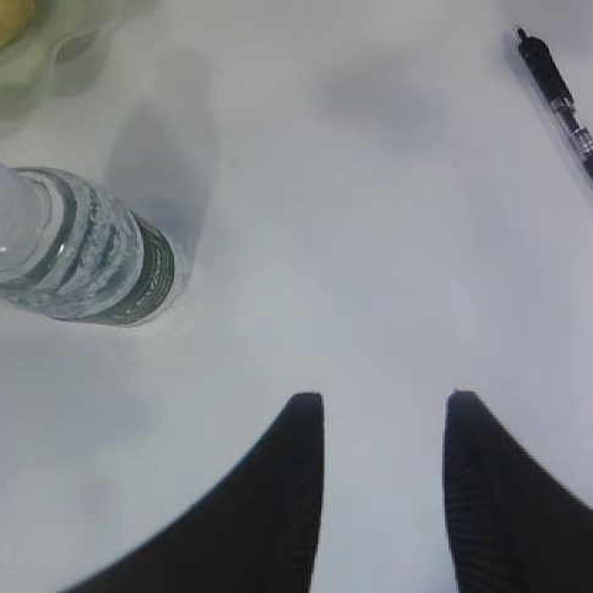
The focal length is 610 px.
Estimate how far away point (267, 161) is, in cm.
37.7
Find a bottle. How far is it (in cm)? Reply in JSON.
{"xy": [66, 252], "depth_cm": 23.5}
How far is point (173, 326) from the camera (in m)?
0.361
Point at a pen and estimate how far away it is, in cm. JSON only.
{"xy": [535, 52], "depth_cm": 38.6}
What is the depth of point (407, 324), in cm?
36.8
